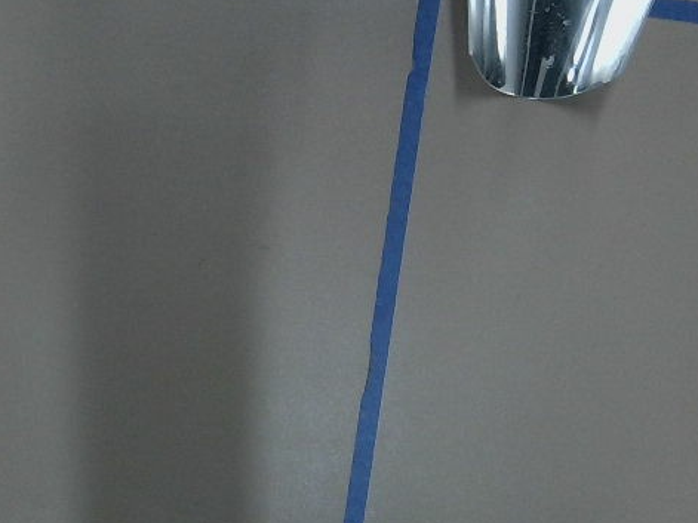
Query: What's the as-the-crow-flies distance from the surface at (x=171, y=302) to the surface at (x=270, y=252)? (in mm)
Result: 55 millimeters
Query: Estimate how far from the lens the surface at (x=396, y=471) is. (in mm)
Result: 351 millimeters
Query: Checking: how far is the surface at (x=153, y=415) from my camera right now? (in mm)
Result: 347 millimeters
